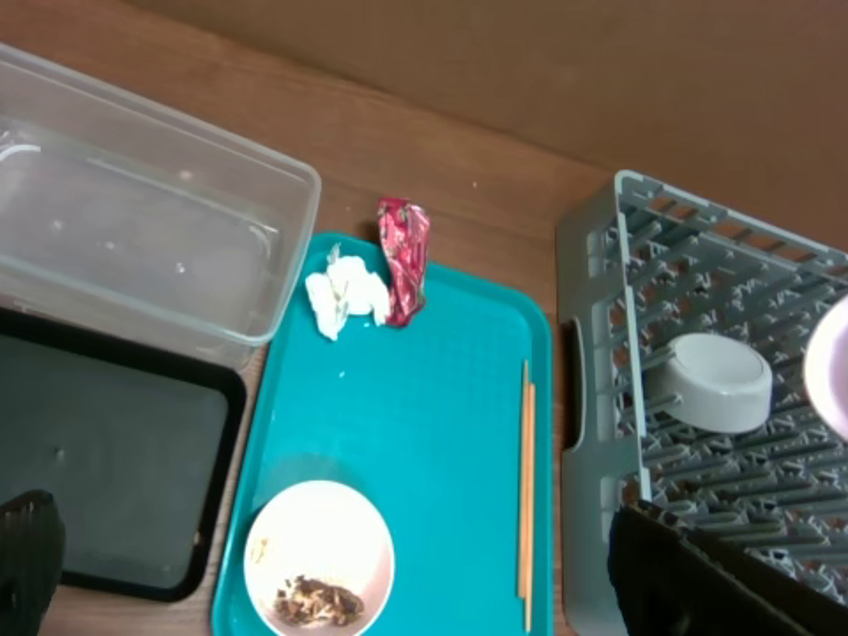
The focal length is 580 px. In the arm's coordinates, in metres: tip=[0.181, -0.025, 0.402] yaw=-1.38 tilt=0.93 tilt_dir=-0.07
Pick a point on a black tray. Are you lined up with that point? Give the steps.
Black tray: at (76, 414)
Going straight down, the gripper lands at: (165, 568)
Gap right in the picture ≈ -0.087 m
Gap up in the picture ≈ 0.116 m
Picture right, in the arm's axes = (cos(yaw), sin(yaw)) = (cos(-1.38), sin(-1.38)) = (0.190, -0.982)
Picture up, in the arm's axes = (-sin(yaw), cos(yaw)) = (0.982, 0.190)
Move = gap right · picture right + gap up · picture up = -0.087 · (0.190, -0.982) + 0.116 · (0.982, 0.190) = (0.097, 0.107) m
Goal = tip + move = (0.181, -0.025) + (0.097, 0.107) = (0.278, 0.082) m
Length of the move = √(0.097² + 0.107²) = 0.144 m
Lined up (within 0.02 m)? 0.144 ≥ 0.02, so no
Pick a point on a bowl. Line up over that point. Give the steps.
Bowl: at (320, 537)
Going straight down, the gripper lands at: (165, 568)
Gap right in the picture ≈ 0.121 m
Gap up in the picture ≈ 0.026 m
Picture right, in the arm's axes = (cos(yaw), sin(yaw)) = (cos(-1.38), sin(-1.38)) = (0.190, -0.982)
Picture up, in the arm's axes = (-sin(yaw), cos(yaw)) = (0.982, 0.190)
Move = gap right · picture right + gap up · picture up = 0.121 · (0.190, -0.982) + 0.026 · (0.982, 0.190) = (0.049, -0.114) m
Goal = tip + move = (0.181, -0.025) + (0.049, -0.114) = (0.230, -0.139) m
Length of the move = √(0.049² + (-0.114)²) = 0.124 m
Lined up before moving (within 0.02 m)? 0.124 ≥ 0.02, so no
